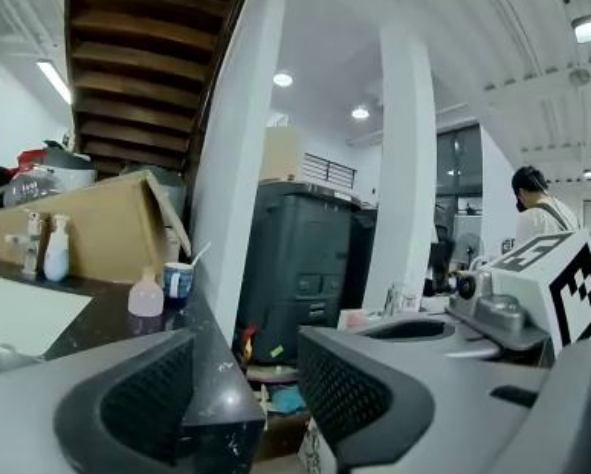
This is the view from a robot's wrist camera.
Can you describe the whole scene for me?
The view is of a bright room with white walls and pillars, and the underside of a wooden staircase at the upper left. A dark counter on the left holds a cardboard box, pump bottles and a patterned mug, while a large dark bin stands in the middle. On the right, a person faces away near a box-like object with a black-and-white marker pattern.
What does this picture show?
It shows a cluttered indoor space seen past a gripper's dark textured fingers, with a dark countertop, a large dark bin, white pillars and a person off to the right.
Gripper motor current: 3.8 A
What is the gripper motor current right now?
The gripper motor current is 3.8 A.
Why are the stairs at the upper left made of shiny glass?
They aren't glass; the stairs look like brown wood.
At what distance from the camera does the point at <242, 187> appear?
Approximately 3.0 ft
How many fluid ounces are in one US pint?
16 US fluid ounces
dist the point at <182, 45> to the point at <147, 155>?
Approximately 4.6 ft
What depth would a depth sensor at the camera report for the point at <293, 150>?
Approximately 7.6 ft
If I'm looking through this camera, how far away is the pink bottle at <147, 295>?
Approximately 1.4 ft
